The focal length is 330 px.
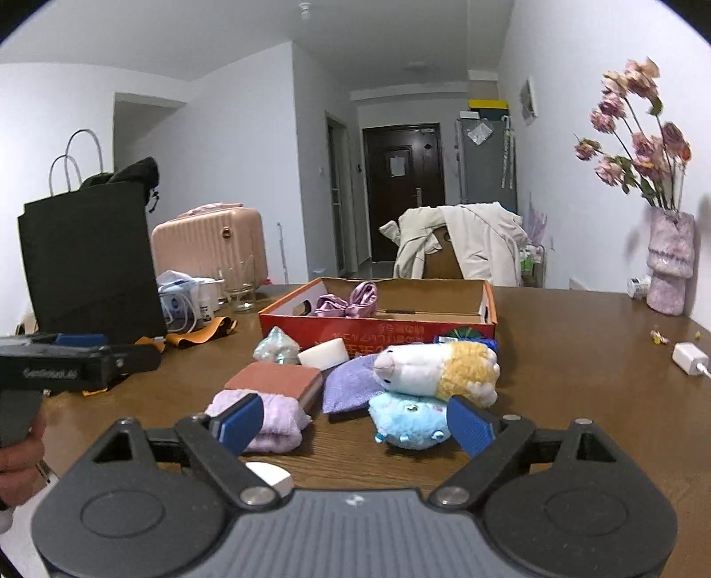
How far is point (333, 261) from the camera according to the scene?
3.796m

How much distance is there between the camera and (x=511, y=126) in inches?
97.83

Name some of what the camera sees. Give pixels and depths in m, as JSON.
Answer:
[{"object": "pale blue plush toy", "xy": [409, 423], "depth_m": 0.273}]

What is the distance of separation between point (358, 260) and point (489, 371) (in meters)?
4.602

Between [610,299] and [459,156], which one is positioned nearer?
[610,299]

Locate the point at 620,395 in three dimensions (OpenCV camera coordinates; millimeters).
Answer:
(324, 91, 304)

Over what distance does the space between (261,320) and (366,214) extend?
4713 millimetres

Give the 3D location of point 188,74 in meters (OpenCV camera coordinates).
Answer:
(-1.824, -2.673, 2.475)

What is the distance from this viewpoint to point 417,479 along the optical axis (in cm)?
25.1

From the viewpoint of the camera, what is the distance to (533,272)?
200.7 cm

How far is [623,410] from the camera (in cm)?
27.7

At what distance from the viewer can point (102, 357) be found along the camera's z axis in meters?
0.151

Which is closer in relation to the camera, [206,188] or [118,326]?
[118,326]

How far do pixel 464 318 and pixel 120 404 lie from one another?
0.584 metres

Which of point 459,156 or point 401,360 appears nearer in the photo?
point 401,360

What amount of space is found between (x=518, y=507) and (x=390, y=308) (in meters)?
0.598

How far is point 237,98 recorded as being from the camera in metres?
2.615

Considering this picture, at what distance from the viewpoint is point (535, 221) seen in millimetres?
2134
